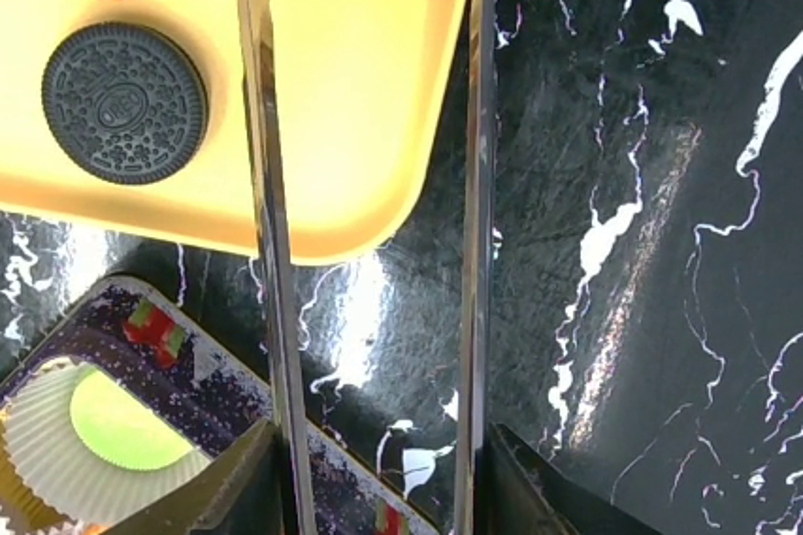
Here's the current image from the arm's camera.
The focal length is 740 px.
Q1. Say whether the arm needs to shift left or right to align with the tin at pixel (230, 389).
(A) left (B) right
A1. (A)

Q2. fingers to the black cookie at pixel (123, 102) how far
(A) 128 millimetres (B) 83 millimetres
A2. (A)

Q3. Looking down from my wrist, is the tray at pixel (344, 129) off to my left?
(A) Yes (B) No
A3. (A)

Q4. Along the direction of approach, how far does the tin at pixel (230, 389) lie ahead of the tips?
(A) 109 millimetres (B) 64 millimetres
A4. (B)

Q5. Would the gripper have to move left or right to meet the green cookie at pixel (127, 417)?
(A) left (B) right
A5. (A)

